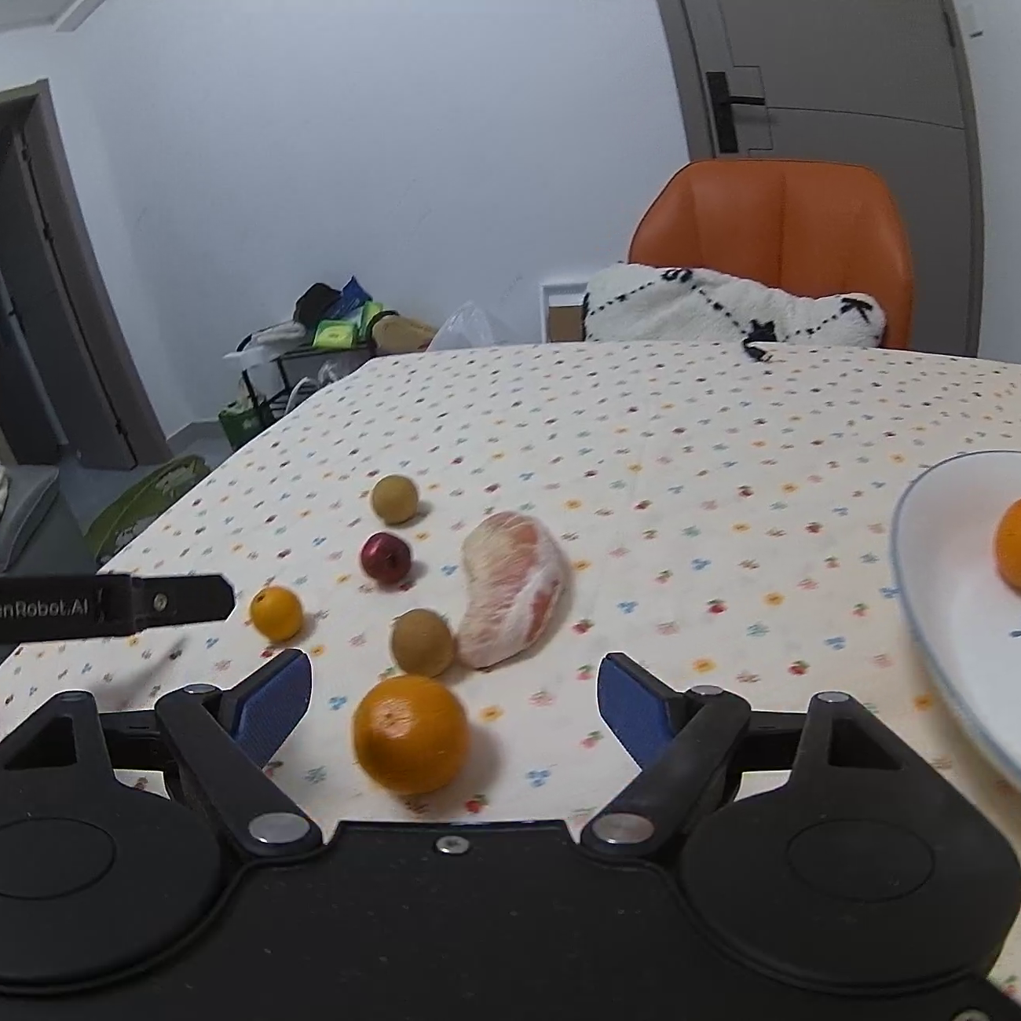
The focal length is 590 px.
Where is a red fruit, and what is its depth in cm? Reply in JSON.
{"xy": [386, 554], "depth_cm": 27.0}
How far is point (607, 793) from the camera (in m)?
0.17
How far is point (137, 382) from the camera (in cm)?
239.8
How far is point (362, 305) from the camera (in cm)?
183.4
